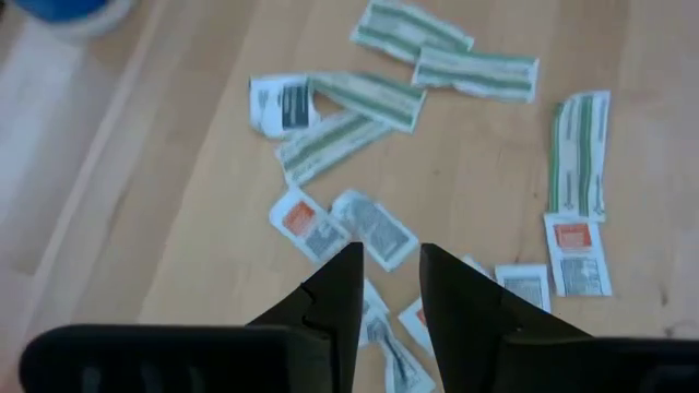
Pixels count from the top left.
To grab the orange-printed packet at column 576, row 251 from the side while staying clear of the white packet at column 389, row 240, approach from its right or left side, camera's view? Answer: Right.
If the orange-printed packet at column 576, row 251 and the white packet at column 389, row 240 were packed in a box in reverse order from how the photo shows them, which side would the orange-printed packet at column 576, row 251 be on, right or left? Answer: Left.
